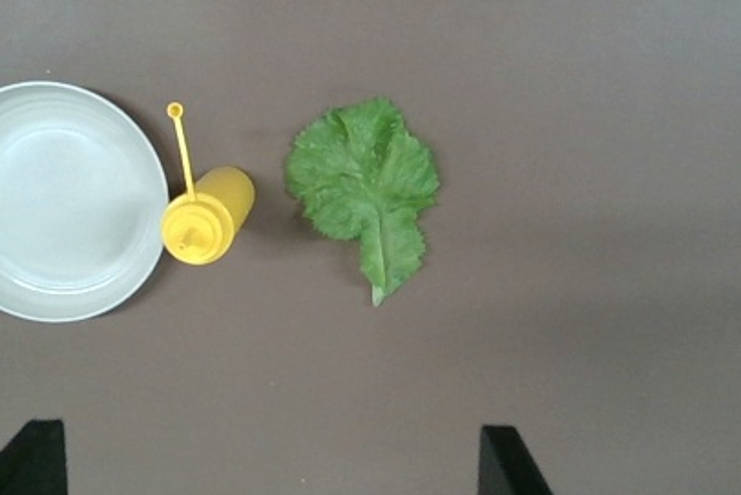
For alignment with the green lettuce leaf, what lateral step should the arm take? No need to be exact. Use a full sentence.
For the fingers to line up with the green lettuce leaf, the hand should shift 2 in to the right.
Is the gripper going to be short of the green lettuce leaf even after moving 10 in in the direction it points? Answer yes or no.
Yes.
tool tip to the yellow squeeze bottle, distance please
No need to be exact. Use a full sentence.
The yellow squeeze bottle lies roughly 11 in from the fingertips.
